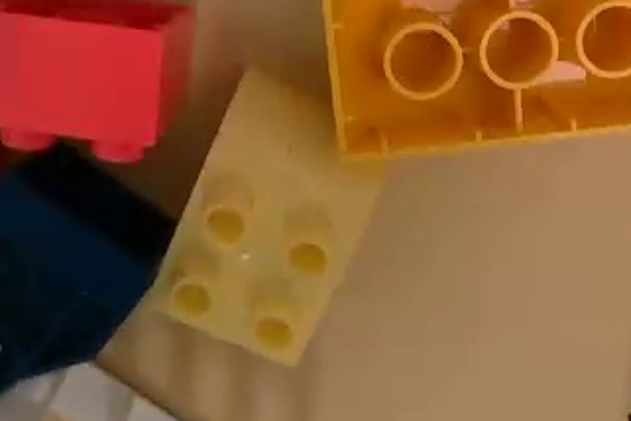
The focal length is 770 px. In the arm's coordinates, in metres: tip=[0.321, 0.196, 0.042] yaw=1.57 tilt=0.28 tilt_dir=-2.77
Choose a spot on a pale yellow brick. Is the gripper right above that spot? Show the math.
Pale yellow brick: at (266, 197)
Going straight down, the gripper lands at: (316, 254)
Error right in the image ≈ -0.010 m
Error up in the image ≈ 0.010 m
Image right, in the arm's axes = (cos(yaw), sin(yaw)) = (cos(1.57), sin(1.57)) = (0.001, 1.000)
Image up, in the arm's axes = (-sin(yaw), cos(yaw)) = (-1.000, 0.001)
Move = error right · image right + error up · image up = -0.010 · (0.001, 1.000) + 0.010 · (-1.000, 0.001) = (-0.010, -0.010) m
New position = tip + move = (0.321, 0.196) + (-0.010, -0.010) = (0.311, 0.186) m
Length of the move = √((-0.010)² + (-0.010)²) = 0.014 m
Lined up (within 0.02 m)? 0.014 < 0.02, so yes
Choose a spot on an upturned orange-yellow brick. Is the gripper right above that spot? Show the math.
Upturned orange-yellow brick: at (624, 40)
Going straight down, the gripper lands at: (316, 254)
Error right in the image ≈ 0.053 m
Error up in the image ≈ 0.040 m
Image right, in the arm's axes = (cos(yaw), sin(yaw)) = (cos(1.57), sin(1.57)) = (0.001, 1.000)
Image up, in the arm's axes = (-sin(yaw), cos(yaw)) = (-1.000, 0.001)
Move = error right · image right + error up · image up = 0.053 · (0.001, 1.000) + 0.040 · (-1.000, 0.001) = (-0.040, 0.053) m
New position = tip + move = (0.321, 0.196) + (-0.040, 0.053) = (0.281, 0.249) m
Length of the move = √((-0.040)² + 0.053²) = 0.066 m
Lined up (within 0.02 m)? 0.066 ≥ 0.02, so no
